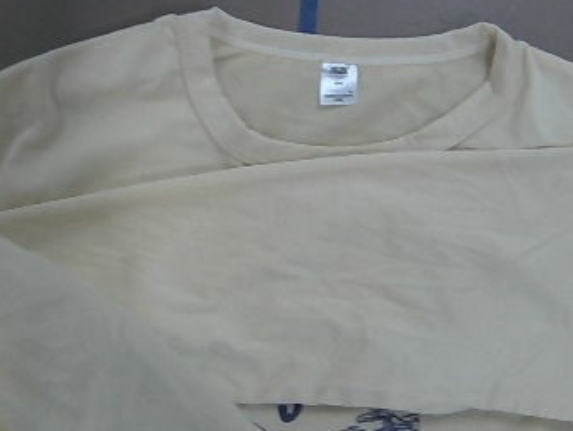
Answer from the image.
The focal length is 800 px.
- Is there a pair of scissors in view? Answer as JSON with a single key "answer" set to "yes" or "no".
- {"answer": "no"}
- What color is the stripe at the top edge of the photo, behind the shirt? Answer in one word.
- Blue
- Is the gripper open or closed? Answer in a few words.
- Can't tell, no gripper visible
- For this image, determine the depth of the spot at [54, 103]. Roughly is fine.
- ~43 cm
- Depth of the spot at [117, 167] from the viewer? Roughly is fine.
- ~43 cm
